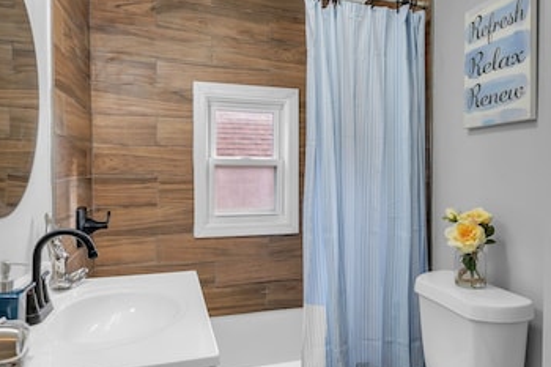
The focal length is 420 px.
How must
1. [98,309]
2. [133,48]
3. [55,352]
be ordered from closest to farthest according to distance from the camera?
1. [55,352]
2. [98,309]
3. [133,48]

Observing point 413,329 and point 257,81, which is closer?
point 413,329

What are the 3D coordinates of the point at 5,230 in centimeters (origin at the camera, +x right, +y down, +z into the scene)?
(-79, 14, 137)

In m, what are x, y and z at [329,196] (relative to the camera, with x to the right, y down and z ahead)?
(0.26, 0.06, 1.89)

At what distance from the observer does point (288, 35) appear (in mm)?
2623

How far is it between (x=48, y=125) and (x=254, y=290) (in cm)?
142

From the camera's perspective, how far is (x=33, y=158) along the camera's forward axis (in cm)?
158

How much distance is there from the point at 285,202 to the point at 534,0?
1675mm

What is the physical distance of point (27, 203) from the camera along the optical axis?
5.08ft

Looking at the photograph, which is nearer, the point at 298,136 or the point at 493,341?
the point at 493,341

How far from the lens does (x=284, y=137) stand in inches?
104

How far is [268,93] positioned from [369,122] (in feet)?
2.73

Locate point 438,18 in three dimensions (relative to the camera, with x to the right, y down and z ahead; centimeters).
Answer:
(81, -81, 199)

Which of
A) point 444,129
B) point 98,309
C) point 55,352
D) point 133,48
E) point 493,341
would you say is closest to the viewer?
point 55,352

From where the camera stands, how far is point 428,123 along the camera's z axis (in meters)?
2.08

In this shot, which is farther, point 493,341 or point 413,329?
point 413,329

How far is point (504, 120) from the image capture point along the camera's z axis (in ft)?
5.02

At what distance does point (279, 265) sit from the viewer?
2.61 m

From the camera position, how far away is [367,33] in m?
1.96

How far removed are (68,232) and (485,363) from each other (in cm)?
146

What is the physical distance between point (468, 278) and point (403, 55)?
108cm

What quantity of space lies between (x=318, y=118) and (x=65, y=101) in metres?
1.09

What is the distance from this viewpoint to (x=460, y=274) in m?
1.58
